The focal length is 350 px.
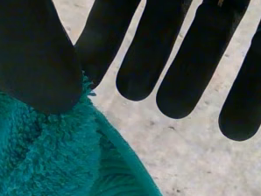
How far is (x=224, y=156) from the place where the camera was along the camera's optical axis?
0.605 meters

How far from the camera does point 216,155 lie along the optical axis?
0.609 metres

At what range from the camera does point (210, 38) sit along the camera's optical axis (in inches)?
5.24

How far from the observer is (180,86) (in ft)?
0.432

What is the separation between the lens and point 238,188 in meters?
0.592

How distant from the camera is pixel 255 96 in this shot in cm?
12.2

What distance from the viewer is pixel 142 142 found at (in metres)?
0.657

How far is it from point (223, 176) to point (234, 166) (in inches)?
1.04

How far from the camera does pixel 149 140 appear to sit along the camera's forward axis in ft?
2.140

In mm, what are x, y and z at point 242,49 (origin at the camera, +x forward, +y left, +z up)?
(611, -195, 84)

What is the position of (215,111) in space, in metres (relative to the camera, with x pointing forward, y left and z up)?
(0.617, -0.151, -0.025)

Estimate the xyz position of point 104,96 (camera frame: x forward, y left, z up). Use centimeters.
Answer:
(69.2, 5.3, 0.2)

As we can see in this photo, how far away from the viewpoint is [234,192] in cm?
59.3
